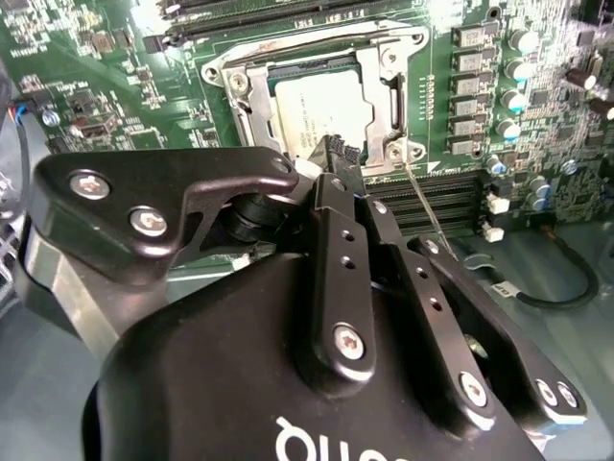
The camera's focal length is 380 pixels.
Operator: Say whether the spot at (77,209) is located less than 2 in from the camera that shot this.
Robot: no
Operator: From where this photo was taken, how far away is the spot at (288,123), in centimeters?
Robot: approximately 18.6 cm
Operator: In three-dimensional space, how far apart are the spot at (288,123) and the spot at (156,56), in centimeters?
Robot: approximately 6.8 cm
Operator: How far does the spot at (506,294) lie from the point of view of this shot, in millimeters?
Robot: approximately 202 mm
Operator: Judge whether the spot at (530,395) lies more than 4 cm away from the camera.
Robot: yes
